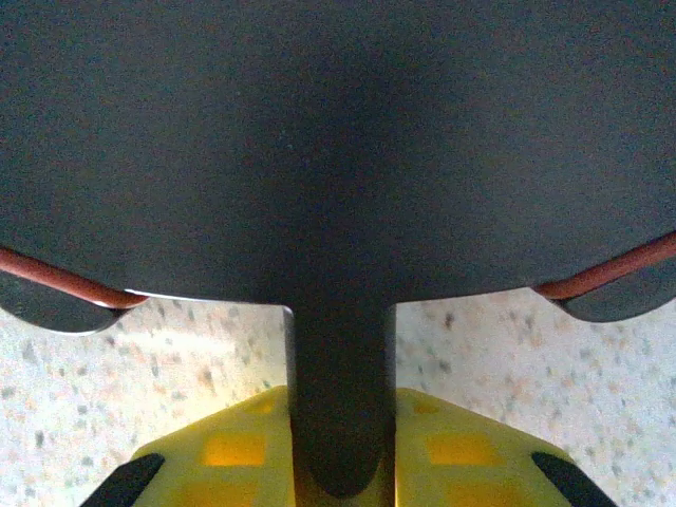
Can you tell how far the brush handle at (338, 413) is from the camera? (Unit: metres) Return JSON.
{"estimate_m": 0.076}
How far does the camera sit from the spot at (566, 447)? (Unit: metres) Return JSON.
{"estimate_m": 0.102}
Please determine how far apart the spot at (348, 428) and the brush handle at (338, 413) are. (Unit: metres) Return JSON.
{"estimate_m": 0.003}
Determine whether the spot at (388, 395) is located at a distance greater than 0.03 m from the camera. Return JSON.
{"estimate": true}
Could you estimate how far the spot at (348, 428) is from the camera? (Unit: metres) Return JSON.
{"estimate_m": 0.076}
